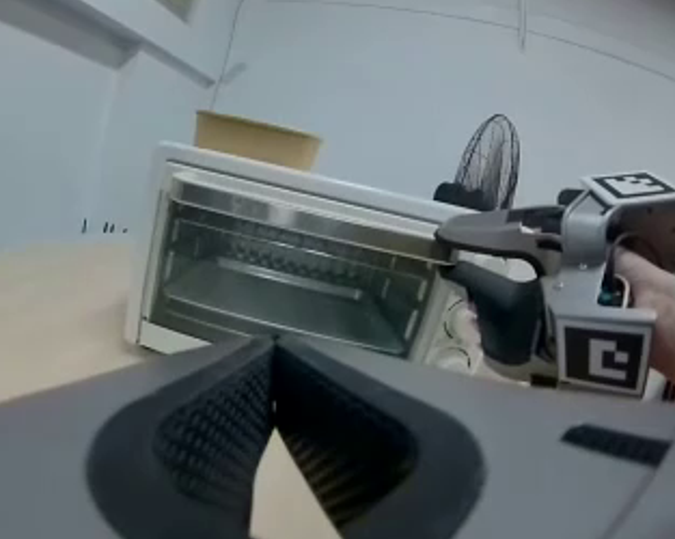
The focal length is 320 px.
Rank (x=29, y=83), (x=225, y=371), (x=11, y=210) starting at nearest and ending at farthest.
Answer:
(x=225, y=371) < (x=29, y=83) < (x=11, y=210)

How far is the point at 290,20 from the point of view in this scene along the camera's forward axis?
5.182 feet

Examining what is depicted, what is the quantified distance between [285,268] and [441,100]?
153.9 cm

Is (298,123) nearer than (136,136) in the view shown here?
No

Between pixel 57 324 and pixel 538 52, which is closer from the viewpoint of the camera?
pixel 57 324

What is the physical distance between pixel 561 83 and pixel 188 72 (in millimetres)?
2152

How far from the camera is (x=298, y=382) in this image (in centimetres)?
10.3

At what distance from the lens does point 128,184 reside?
1345 mm

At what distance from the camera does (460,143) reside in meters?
1.67

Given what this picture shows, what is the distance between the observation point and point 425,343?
0.39 m

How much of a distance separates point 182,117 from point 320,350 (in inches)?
73.95

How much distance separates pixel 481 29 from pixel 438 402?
7.055 ft

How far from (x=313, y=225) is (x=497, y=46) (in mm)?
1947

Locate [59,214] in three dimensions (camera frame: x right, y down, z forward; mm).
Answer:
(-1160, -172, 1046)

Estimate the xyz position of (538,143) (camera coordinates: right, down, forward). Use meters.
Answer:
(1.145, -0.632, 1.637)

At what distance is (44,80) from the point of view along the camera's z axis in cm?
72.9

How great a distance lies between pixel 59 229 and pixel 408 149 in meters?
1.78

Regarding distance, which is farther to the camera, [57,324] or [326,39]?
[326,39]

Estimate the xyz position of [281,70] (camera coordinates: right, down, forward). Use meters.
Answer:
(-0.300, -1.174, 1.654)

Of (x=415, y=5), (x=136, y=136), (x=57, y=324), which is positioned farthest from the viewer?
(x=415, y=5)

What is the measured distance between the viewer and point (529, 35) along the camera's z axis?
58.80 inches

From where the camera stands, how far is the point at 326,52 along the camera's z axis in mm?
1614

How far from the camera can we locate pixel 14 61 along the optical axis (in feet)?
1.92
